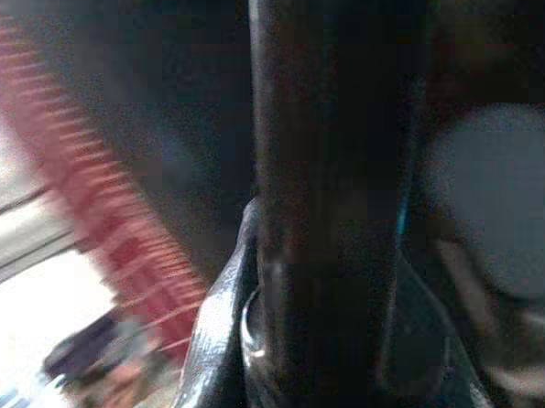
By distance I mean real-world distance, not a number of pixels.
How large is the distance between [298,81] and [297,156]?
11 mm

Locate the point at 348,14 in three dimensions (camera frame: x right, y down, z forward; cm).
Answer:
(1.0, -2.5, 4.8)

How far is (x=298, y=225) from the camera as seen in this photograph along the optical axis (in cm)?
6.0

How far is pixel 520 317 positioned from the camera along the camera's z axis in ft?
2.675

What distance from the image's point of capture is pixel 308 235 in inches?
2.36

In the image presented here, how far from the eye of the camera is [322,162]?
2.20 inches

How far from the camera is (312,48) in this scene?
51 millimetres

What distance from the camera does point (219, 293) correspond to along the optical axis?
74 millimetres

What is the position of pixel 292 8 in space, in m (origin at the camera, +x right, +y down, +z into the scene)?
(0.003, -0.026, 0.050)

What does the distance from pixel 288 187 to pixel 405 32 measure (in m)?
0.027

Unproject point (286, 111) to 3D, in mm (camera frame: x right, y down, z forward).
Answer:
(2, -14, 56)

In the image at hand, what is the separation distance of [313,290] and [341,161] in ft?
0.073

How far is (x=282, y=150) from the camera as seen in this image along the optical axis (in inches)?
2.30

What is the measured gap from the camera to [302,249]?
61 mm

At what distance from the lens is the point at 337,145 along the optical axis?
5.5 cm
